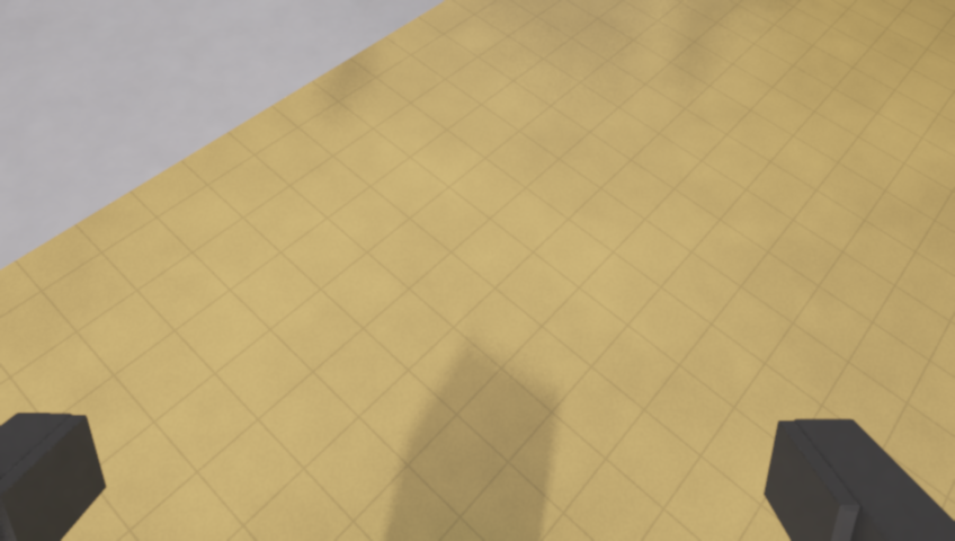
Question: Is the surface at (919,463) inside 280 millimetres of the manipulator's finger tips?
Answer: yes

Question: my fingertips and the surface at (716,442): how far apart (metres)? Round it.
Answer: About 0.11 metres straight-line.

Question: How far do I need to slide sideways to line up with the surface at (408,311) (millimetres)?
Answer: 16 millimetres left or so.

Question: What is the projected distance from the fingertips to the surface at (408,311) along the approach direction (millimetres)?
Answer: Around 94 millimetres to go.

